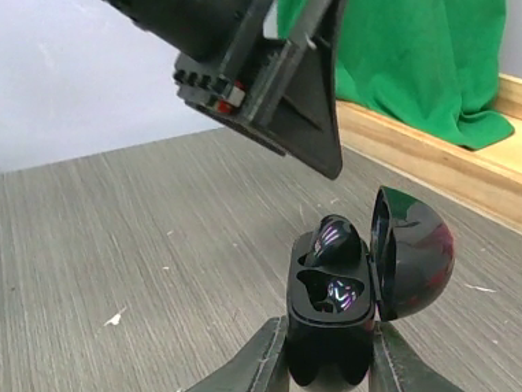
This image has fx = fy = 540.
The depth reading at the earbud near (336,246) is 5 in.
